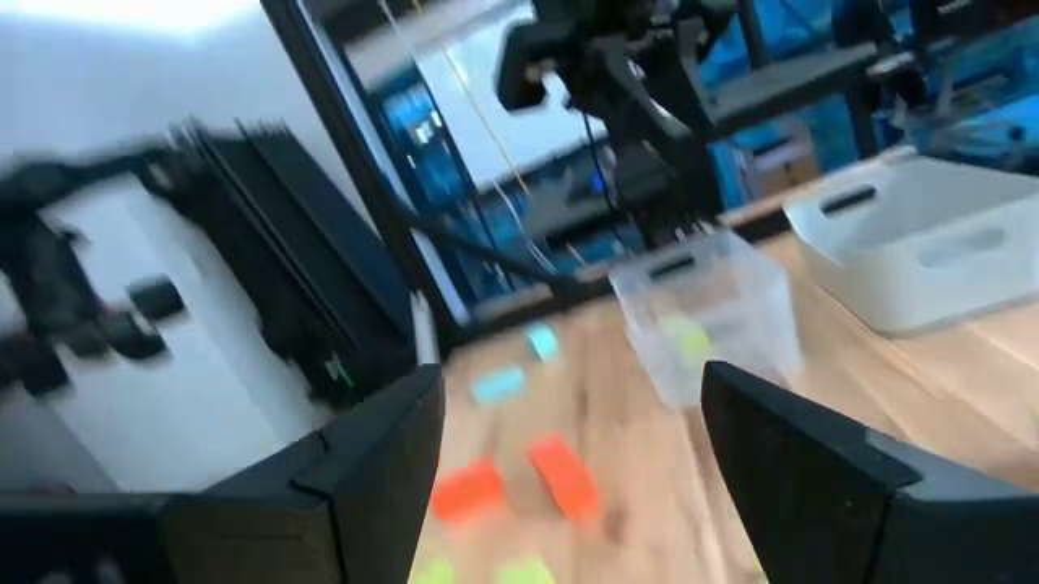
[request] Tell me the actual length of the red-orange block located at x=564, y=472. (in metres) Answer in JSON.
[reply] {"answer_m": 0.071}
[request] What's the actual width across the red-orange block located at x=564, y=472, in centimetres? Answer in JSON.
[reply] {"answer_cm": 3.2}
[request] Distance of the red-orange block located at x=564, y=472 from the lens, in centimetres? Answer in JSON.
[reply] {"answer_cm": 40.1}
